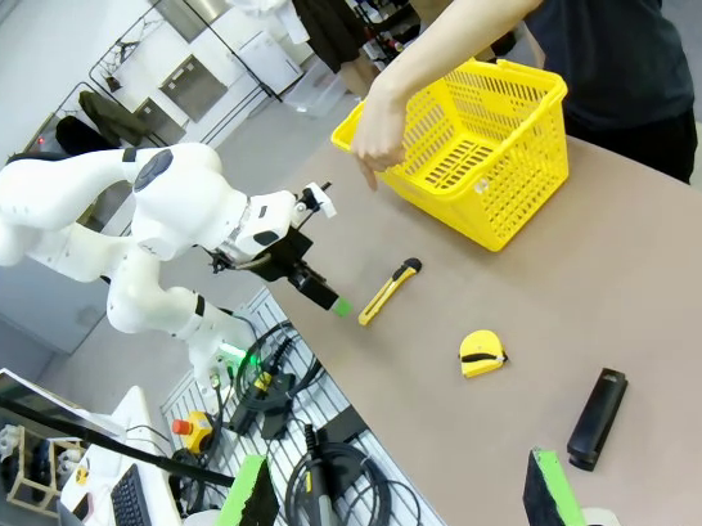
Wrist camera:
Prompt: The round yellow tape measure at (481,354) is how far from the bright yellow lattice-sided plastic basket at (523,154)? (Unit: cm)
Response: roughly 27.9 centimeters

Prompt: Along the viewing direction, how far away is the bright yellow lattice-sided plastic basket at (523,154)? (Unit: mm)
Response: roughly 594 millimeters

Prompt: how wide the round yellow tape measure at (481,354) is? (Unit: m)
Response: roughly 0.064 meters

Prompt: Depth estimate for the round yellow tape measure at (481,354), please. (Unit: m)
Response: roughly 0.624 meters

